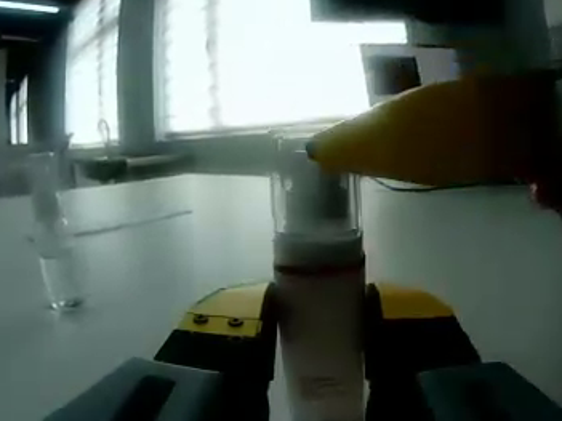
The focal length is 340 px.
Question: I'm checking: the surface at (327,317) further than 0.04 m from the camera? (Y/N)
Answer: Y.

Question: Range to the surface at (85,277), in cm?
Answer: Looks like 30.7 cm.

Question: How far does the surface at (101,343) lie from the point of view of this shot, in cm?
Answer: About 19.7 cm.

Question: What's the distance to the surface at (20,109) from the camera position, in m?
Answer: It's 3.850 m away.

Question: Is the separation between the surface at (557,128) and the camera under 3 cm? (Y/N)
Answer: N.

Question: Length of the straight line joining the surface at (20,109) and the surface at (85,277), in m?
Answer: About 5.326 m, straight-line.

